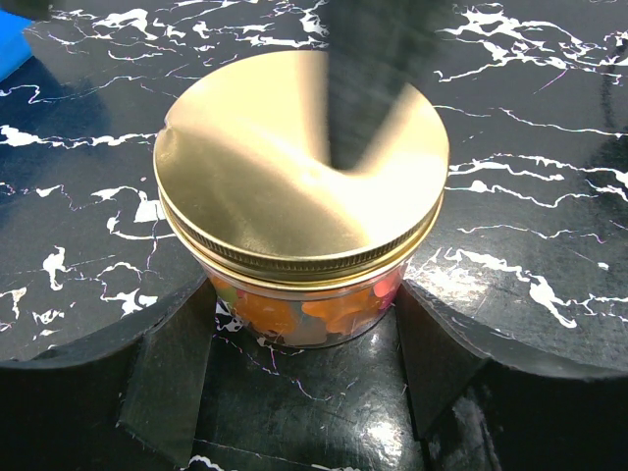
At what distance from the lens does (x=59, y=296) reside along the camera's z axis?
0.163 metres

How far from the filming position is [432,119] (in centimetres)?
10.8

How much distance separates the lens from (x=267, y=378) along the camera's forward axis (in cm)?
14.0

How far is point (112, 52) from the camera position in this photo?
0.258 m

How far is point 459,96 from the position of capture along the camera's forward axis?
8.43 inches

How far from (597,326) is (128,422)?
15.9 centimetres

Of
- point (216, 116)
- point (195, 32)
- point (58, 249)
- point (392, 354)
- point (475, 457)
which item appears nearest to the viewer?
point (475, 457)

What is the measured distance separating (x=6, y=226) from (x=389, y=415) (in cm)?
19.6

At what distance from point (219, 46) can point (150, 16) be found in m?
0.074

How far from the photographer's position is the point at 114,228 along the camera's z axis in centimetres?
18.0

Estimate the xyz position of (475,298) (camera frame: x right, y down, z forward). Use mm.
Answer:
(64, 24, 151)

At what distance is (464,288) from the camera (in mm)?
154

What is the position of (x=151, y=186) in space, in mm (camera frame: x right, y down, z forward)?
(-83, -26, 193)

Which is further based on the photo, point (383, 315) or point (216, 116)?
point (383, 315)

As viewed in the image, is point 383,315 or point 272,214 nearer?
point 272,214

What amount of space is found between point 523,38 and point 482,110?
77 mm

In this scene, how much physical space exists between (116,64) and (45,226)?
0.129 m

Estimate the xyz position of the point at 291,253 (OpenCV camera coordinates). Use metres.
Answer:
(-0.005, 0.003, 0.087)

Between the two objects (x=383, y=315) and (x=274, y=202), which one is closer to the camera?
(x=274, y=202)

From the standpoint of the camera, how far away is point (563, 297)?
0.149 m

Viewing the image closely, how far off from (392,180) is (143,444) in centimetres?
8.5

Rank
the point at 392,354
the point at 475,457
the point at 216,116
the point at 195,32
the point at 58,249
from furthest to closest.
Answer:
1. the point at 195,32
2. the point at 58,249
3. the point at 392,354
4. the point at 216,116
5. the point at 475,457

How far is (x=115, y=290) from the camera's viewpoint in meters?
0.163
